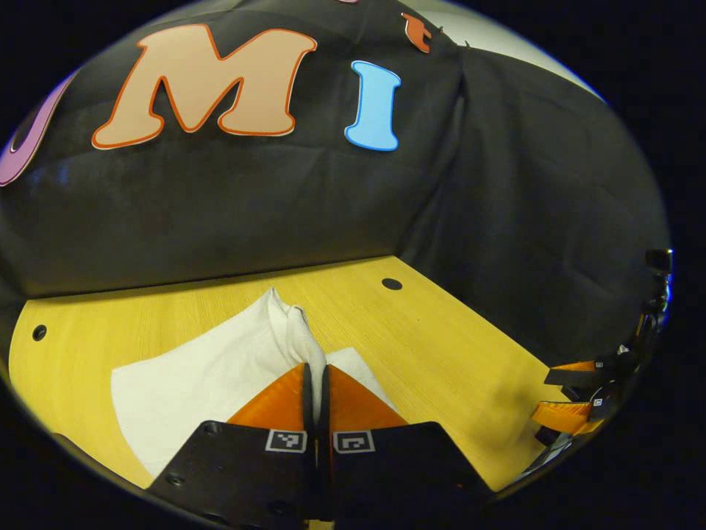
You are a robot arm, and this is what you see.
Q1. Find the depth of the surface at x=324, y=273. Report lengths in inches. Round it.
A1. 21 in.

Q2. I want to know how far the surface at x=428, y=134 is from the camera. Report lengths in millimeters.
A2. 528 mm.

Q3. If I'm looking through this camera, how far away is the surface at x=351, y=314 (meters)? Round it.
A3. 0.43 m.

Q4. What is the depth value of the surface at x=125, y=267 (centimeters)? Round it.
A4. 28 cm.

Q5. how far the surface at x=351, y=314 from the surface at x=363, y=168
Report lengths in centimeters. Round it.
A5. 35 cm.

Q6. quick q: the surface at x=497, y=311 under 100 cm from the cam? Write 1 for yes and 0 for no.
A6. 1

